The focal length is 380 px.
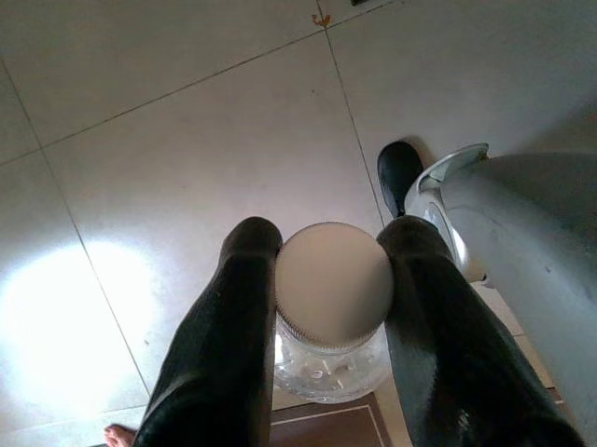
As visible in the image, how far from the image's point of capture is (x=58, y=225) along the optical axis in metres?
0.705

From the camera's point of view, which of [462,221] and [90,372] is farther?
[90,372]

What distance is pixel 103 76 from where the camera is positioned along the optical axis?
625mm

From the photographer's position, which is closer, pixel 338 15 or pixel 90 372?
pixel 338 15

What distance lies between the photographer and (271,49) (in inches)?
22.93

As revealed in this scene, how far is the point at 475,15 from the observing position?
53.9 cm

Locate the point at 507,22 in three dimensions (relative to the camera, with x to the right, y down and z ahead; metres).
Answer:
(0.293, -0.285, 0.537)

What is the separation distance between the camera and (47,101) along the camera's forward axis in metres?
0.650

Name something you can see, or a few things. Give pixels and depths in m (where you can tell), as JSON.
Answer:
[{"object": "clear glass jar", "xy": [332, 369]}, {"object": "round white lid", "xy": [334, 284], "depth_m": 0.082}, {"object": "tiled floor", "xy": [187, 140], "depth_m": 0.632}]

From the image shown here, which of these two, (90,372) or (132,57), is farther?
(90,372)

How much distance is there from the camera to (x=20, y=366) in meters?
0.788

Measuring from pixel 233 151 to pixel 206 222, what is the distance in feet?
0.438

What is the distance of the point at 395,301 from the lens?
82 mm

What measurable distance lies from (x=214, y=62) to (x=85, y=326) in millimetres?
562

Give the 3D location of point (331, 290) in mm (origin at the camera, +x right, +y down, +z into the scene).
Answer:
(6, 14, 82)

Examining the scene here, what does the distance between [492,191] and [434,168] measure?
13.8 centimetres

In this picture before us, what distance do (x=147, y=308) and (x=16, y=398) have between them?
389 millimetres

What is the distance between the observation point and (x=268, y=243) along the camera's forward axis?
3.45 inches
